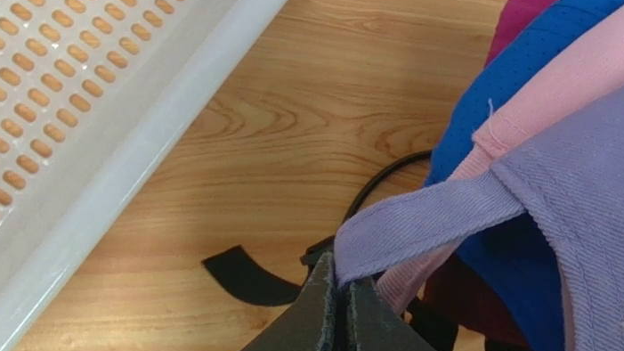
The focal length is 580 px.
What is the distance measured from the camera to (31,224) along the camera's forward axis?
274 millimetres

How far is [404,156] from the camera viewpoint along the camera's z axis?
0.340 metres

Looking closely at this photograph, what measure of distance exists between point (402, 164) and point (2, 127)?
8.23 inches

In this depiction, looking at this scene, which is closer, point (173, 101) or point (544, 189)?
point (544, 189)

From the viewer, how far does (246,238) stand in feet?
1.020

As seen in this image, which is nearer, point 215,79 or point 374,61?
point 215,79

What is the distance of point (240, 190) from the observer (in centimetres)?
31.4

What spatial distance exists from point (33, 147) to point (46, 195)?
26 millimetres

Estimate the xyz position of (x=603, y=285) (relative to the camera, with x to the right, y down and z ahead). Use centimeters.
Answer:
(6.5, 2.4, 12.3)

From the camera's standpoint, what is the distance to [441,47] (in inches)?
14.00

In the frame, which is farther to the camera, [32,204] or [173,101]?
[32,204]

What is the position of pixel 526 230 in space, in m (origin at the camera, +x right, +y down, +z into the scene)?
(0.056, 0.014, 0.146)

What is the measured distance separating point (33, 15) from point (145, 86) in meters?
0.064

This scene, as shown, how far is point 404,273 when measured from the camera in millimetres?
137

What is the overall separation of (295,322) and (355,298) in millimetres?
18

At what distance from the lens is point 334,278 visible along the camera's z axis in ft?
0.417

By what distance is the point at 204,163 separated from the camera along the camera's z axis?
0.310 m

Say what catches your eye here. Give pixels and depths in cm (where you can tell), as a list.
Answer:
- royal blue cap [569, 20]
- light pink cap [623, 40]: 15.6 cm
